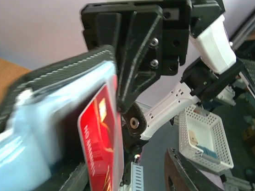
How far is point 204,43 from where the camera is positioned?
1.065 feet

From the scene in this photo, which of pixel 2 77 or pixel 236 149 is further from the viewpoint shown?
pixel 236 149

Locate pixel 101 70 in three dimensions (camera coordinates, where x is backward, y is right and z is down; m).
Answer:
(-0.094, -0.014, -0.013)

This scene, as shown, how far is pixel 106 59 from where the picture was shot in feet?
0.339

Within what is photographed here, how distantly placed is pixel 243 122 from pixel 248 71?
9.693 feet

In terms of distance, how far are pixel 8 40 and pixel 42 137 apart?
0.799m

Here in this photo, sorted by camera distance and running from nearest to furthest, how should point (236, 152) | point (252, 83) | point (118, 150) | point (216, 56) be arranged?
point (118, 150), point (216, 56), point (252, 83), point (236, 152)

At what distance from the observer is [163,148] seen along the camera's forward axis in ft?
2.400

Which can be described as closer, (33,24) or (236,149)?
(33,24)

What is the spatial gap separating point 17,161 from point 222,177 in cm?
87.1

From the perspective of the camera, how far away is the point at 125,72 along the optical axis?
0.121 meters

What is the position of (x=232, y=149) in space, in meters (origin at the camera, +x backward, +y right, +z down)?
(-2.353, 1.393, 0.716)

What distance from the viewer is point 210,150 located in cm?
78.8

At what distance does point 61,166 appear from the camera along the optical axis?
0.071 metres

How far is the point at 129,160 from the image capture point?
58.9 cm

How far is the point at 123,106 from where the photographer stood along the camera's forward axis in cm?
11.8

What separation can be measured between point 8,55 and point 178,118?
2.664 feet

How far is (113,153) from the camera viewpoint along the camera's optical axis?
0.107 metres

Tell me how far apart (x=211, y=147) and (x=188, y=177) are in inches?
34.95

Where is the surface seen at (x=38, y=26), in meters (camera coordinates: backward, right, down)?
(-0.657, -0.328, -0.257)

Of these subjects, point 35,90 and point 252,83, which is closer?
point 35,90

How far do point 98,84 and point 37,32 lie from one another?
704 mm

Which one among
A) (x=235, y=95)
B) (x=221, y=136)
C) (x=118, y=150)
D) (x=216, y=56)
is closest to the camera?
(x=118, y=150)
